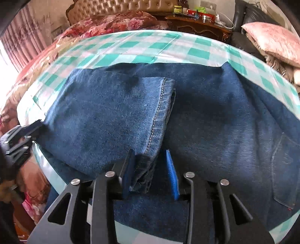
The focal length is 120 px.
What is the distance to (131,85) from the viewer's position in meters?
0.165

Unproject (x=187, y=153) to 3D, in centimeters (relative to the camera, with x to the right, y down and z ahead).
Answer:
(4.1, 3.1, 12.1)

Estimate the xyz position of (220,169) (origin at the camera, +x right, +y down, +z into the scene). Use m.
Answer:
(0.078, 0.049, 0.105)

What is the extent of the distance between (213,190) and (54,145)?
224 mm

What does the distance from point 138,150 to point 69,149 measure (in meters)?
0.109

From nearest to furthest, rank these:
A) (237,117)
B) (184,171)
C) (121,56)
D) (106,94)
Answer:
(184,171)
(237,117)
(106,94)
(121,56)

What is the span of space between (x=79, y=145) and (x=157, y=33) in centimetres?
43.7

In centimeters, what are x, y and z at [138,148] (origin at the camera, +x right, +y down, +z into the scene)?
(-1.3, 2.4, 12.0)

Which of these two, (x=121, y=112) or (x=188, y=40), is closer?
(x=121, y=112)

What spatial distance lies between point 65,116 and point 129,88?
0.131 m

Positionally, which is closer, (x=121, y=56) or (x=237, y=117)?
(x=237, y=117)

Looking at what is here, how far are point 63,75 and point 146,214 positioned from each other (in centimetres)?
39.6

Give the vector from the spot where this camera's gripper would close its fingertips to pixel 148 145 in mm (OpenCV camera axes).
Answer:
(-3, -16, -12)

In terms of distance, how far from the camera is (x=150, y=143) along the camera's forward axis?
118mm

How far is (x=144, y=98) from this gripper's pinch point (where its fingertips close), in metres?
0.074

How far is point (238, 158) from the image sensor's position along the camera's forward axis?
106mm

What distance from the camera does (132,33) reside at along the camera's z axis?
35.8cm

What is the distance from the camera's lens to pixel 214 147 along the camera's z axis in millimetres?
119

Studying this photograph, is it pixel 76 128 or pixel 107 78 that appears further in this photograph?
pixel 107 78

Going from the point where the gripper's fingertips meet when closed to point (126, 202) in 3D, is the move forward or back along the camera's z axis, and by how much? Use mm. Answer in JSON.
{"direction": "back", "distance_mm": 27}

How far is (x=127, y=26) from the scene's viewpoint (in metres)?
0.667

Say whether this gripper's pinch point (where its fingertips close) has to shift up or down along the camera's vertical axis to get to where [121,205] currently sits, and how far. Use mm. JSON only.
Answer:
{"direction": "down", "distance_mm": 49}

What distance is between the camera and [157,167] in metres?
0.118

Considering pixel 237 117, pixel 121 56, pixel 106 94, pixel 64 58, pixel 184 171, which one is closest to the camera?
pixel 184 171

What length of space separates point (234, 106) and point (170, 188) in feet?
0.465

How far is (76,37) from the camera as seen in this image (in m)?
0.578

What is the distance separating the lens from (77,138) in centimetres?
14.3
